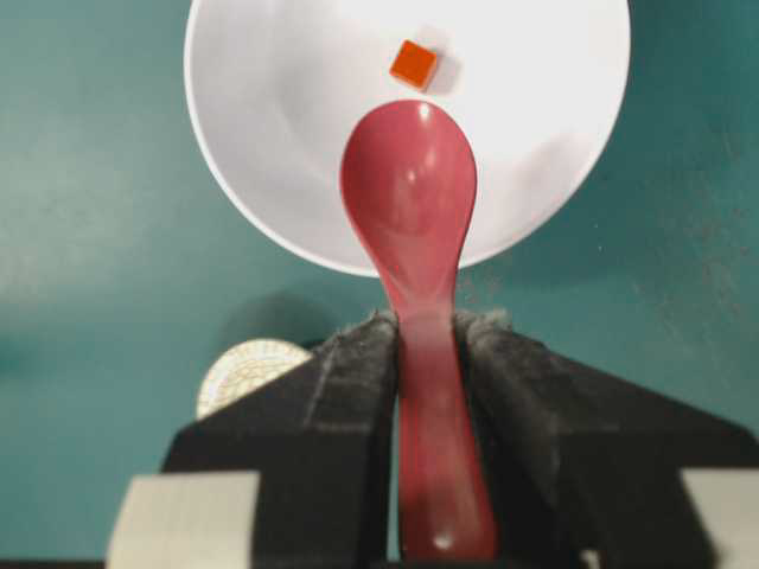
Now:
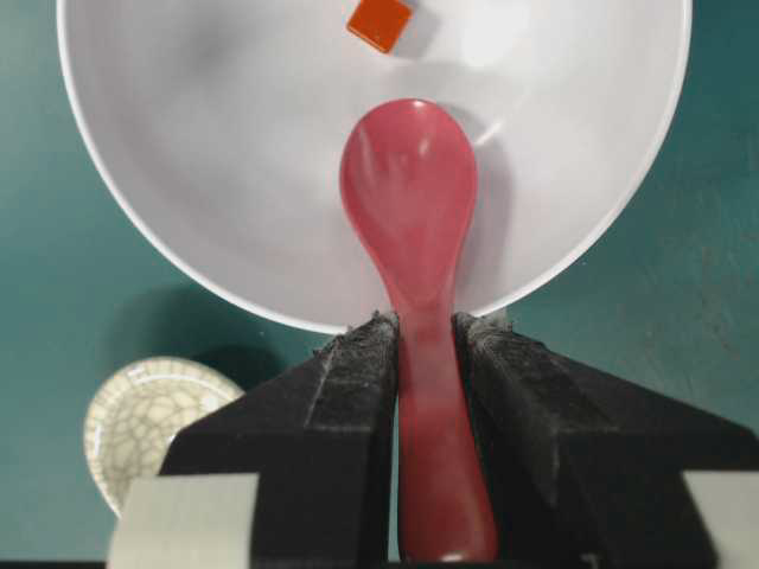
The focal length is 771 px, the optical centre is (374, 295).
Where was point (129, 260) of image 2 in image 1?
[234, 276]
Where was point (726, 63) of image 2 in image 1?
[695, 75]
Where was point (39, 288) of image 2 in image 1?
[165, 304]
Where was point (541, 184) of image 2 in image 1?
[540, 162]
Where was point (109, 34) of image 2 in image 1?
[218, 85]
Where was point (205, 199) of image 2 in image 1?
[287, 197]
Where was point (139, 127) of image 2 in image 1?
[238, 147]
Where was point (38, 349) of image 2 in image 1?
[163, 354]
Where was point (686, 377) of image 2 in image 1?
[702, 340]
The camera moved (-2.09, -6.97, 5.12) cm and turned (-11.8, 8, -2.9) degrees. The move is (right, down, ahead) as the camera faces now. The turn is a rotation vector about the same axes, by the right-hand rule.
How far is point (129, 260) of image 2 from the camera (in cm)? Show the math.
In image 1: (234, 276)
Lens distortion: small
With the camera's turn undone = (234, 276) rotated by (11.8, -8, 2.9) degrees = (118, 100)
Disparity in y = 100 - 260 = -160 px
Pixels from centre = 100 - 295 = -195 px
Depth = (focal length × move down - pixels from centre × move ahead) / disparity = (771 × (-6.97) - (-195) × 5.12) / (-160) = (-5373.87 - (-998.4)) / (-160) = -4375.47 / (-160) = 27.3 cm
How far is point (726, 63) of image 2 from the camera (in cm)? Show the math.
In image 1: (695, 75)
Lens distortion: small
With the camera's turn undone = (695, 75) rotated by (11.8, -8, 2.9) degrees = (610, -79)
Disparity in y = -79 - 63 = -142 px
Pixels from centre = -79 - 295 = -374 px
Depth = (focal length × move down - pixels from centre × move ahead) / disparity = (771 × (-6.97) - (-374) × 5.12) / (-142) = (-5373.87 - (-1914.88)) / (-142) = -3458.99 / (-142) = 24.4 cm
